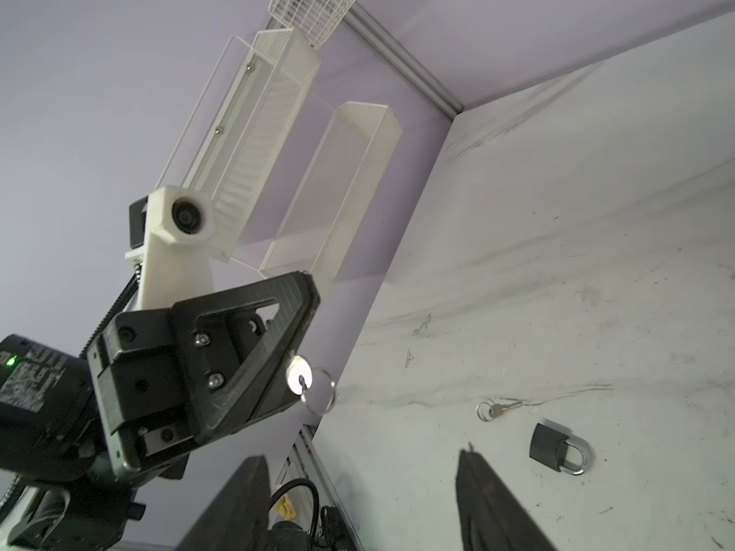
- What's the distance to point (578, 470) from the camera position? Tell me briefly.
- Approximately 0.316 m.
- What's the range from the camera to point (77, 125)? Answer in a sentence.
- That's 0.516 m.
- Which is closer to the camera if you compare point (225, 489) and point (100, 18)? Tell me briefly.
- Going with point (225, 489).
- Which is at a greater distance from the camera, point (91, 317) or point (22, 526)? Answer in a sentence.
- It would be point (91, 317).
